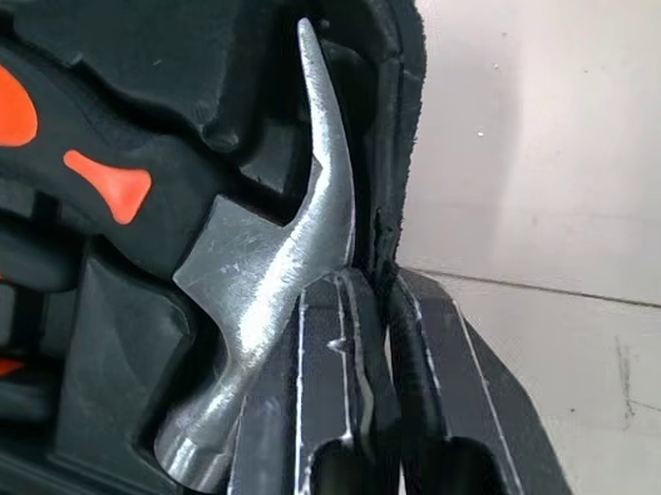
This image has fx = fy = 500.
The hammer seen at (265,250) has a depth from the camera of 9.7 cm.
In this photo, of the point at (143,213) and the point at (560,301), the one closer to the camera is the point at (143,213).
The distance of the point at (560,301) from the hammer seen at (265,250) is about 8.0 cm.
Comparing the point at (501,390) and the point at (217,19), the smaller distance from the camera belongs to the point at (501,390).
